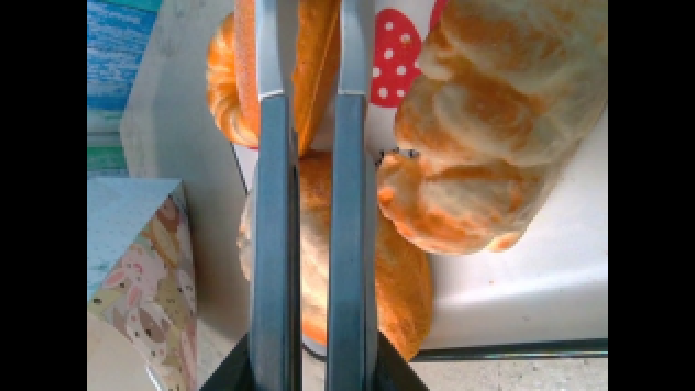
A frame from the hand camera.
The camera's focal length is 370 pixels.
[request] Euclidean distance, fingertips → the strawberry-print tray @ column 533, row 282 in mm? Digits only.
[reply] 107
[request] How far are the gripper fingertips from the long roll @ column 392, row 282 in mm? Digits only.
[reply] 81
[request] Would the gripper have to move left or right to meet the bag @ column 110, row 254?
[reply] left
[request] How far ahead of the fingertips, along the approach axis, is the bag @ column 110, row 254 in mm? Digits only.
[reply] 181
